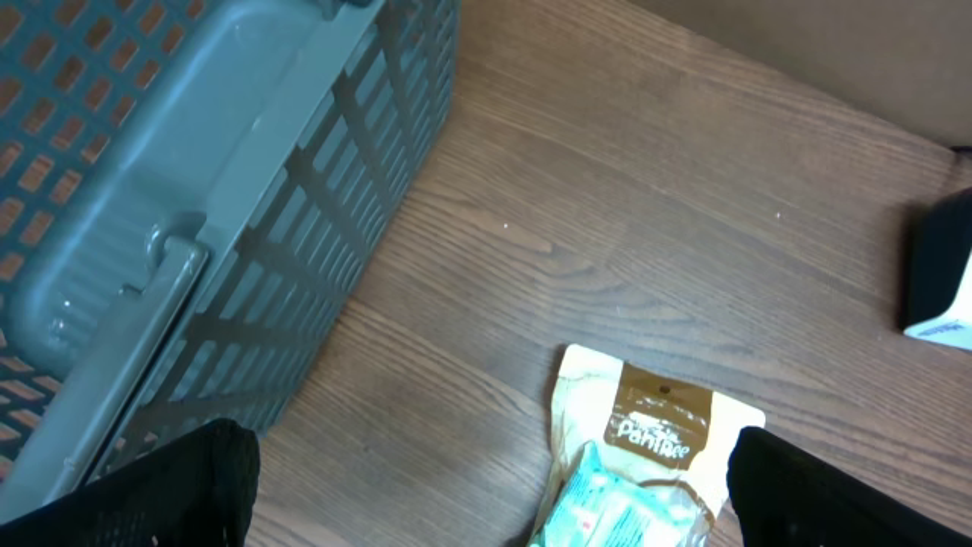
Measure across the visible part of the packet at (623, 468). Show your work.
Actual size ≈ 12.7 cm
Opposite edges: (551, 444), (723, 503)
Size in the image = √((723 − 551)² + (503 − 444)²) = 182 px
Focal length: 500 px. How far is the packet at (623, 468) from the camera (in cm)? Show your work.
Distance = focal length × actual size / size in the image = 500 × 12.7 / 182 = 34.9 cm
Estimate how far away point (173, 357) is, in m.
0.165
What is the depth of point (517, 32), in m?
0.469
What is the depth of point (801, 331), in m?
0.410
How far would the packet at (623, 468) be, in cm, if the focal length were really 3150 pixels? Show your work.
Distance = focal length × actual size / size in the image = 3150 × 12.7 / 182 = 219.8 cm
